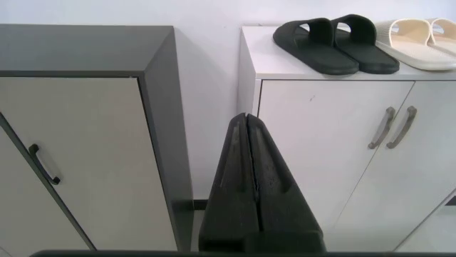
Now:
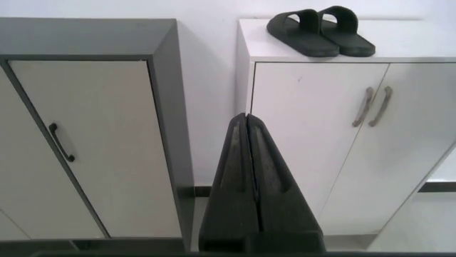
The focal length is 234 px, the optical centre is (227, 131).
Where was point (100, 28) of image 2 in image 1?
[88, 38]
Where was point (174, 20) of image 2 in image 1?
[171, 27]
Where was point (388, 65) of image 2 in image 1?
[413, 83]
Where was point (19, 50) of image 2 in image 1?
out of view
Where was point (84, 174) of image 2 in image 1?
[72, 196]
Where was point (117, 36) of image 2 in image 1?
[106, 47]
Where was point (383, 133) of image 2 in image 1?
[402, 155]
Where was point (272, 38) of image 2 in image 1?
[280, 51]
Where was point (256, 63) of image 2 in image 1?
[263, 80]
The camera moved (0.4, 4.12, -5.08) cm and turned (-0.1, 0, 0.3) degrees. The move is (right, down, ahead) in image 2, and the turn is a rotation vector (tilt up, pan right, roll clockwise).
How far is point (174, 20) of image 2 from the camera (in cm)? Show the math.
In image 1: (171, 27)
Lens distortion: small
Corrected for the turn = (171, 27) rotated by (0.1, 0, -0.3) degrees = (170, 27)
Shift in y = 27 - 20 = 7 px, too small to triangulate
Depth ≈ 59.8 cm
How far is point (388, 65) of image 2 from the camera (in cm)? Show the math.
In image 1: (413, 83)
Lens distortion: small
Corrected for the turn = (413, 83) rotated by (0.1, 0, -0.3) degrees = (413, 82)
Shift in x = 413 - 388 = 25 px
Pixels from centre = 413 - 227 = 186 px
Depth = (focal length * move right - pixels from centre * move ahead) / shift = (234 * 0.4 - 186 * (-5.08)) / 25 = (93.6 - (-944.88)) / 25 = 1038.48 / 25 = 41.5 cm
